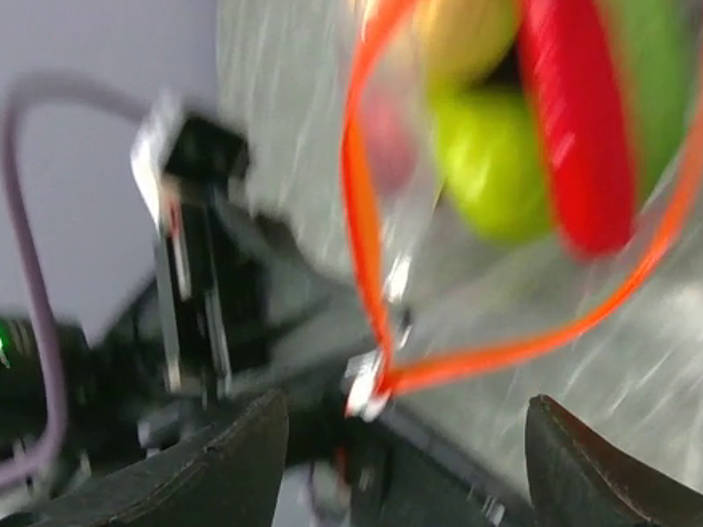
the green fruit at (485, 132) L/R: Right
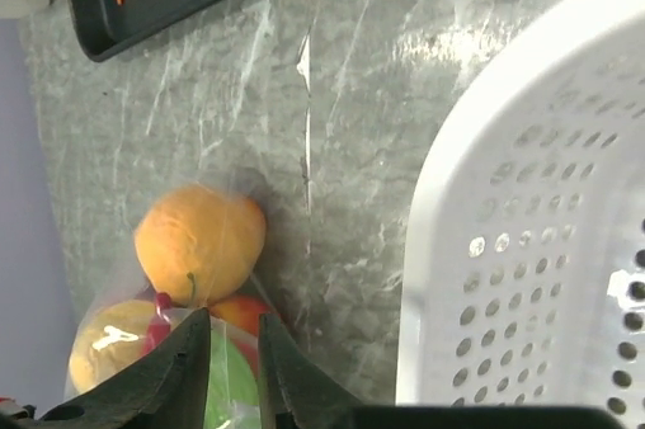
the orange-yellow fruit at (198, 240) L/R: Left
